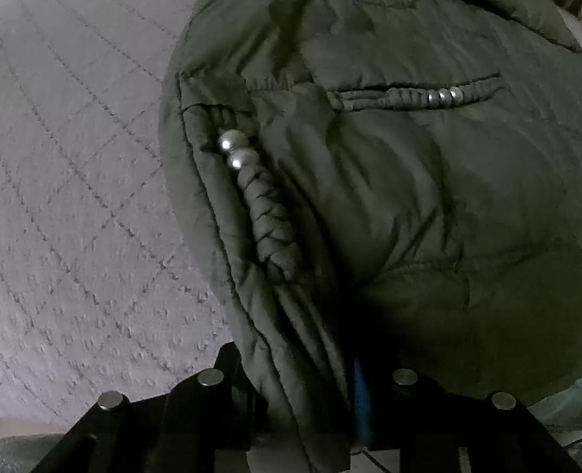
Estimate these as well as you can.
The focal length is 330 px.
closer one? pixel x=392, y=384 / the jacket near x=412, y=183 pixel x=392, y=384
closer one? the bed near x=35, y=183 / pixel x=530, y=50 bed near x=35, y=183
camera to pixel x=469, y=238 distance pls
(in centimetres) 12.2
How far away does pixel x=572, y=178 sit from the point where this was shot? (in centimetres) 13.7
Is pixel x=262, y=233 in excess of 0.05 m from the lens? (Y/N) Y.
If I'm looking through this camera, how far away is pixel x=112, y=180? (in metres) 0.144
